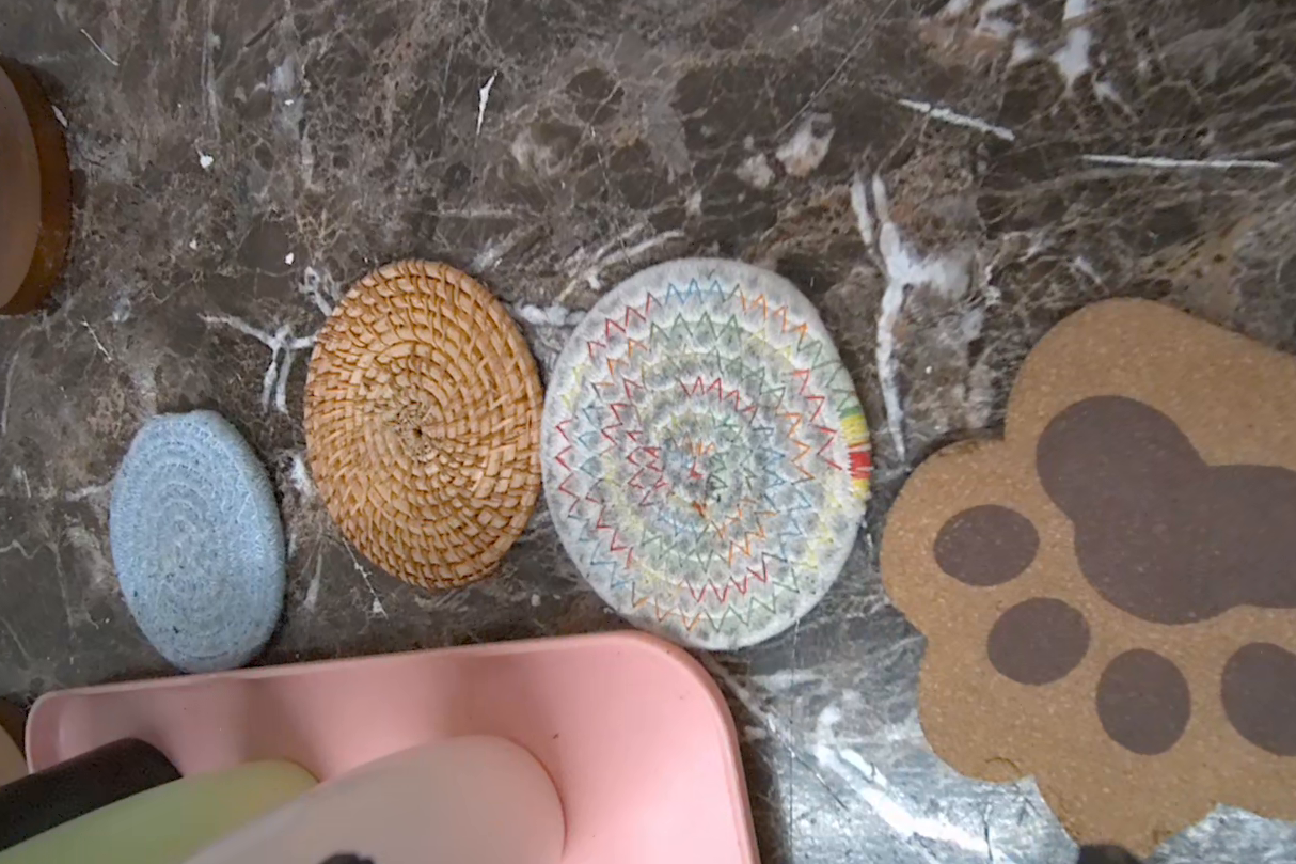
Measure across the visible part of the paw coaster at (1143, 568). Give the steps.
Actual size: about 11.9 cm
Opposite edges: (1066, 827), (1256, 344)
Size in the image = sqrt((1256 - 1066)^2 + (827 - 344)^2) = 519 px
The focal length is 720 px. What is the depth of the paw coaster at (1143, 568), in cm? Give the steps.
Depth = focal length * actual size / size in the image = 720 * 11.9 / 519 = 16.5 cm
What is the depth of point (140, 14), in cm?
28.6
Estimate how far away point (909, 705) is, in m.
0.204
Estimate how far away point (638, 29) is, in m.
0.210
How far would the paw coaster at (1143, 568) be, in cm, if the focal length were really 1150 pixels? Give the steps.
Depth = focal length * actual size / size in the image = 1150 * 11.9 / 519 = 26.4 cm
